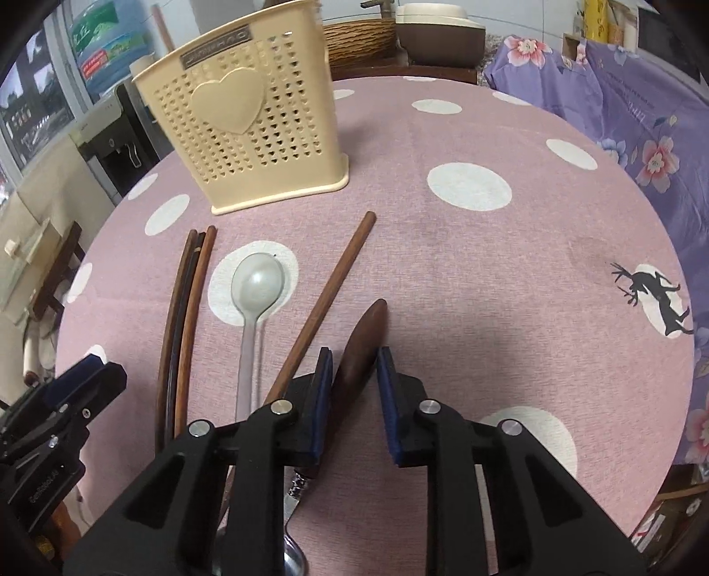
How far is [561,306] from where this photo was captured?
5.03 inches

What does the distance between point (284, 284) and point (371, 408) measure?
0.306 feet

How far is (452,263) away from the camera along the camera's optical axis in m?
0.157

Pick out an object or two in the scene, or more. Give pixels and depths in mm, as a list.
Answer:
- holder (248, 128): 163 mm
- table (443, 266): 158 mm
- wooden-handled utensil (361, 350): 127 mm

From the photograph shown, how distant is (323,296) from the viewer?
15.4 cm

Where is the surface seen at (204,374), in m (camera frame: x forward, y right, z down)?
(0.140, -0.090, 0.053)

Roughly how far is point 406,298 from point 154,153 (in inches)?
37.38

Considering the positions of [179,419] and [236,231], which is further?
[236,231]

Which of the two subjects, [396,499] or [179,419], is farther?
[179,419]

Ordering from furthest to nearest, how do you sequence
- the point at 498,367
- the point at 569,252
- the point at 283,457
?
the point at 569,252, the point at 498,367, the point at 283,457

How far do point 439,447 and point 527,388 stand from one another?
0.080 meters

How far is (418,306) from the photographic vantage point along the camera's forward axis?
14.5 centimetres

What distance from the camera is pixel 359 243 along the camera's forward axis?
17.4cm

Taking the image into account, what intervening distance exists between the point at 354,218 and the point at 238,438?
16.2cm

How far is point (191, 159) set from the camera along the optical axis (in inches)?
6.99

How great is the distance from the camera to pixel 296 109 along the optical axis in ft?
0.510

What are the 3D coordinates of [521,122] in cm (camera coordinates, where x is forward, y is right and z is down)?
(26.7, 22.7, -22.1)

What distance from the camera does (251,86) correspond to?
0.441ft
